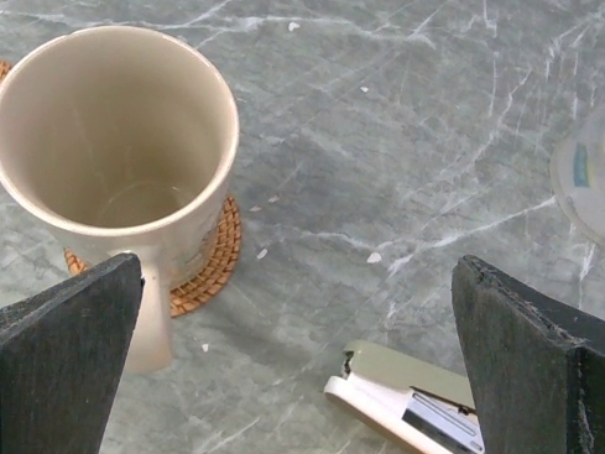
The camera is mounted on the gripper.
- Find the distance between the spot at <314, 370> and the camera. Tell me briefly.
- About 33.1 cm.
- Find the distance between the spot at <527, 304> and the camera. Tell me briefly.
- About 10.2 cm.
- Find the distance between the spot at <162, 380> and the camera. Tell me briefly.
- About 31.5 cm.
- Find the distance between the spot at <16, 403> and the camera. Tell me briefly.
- About 9.2 cm.
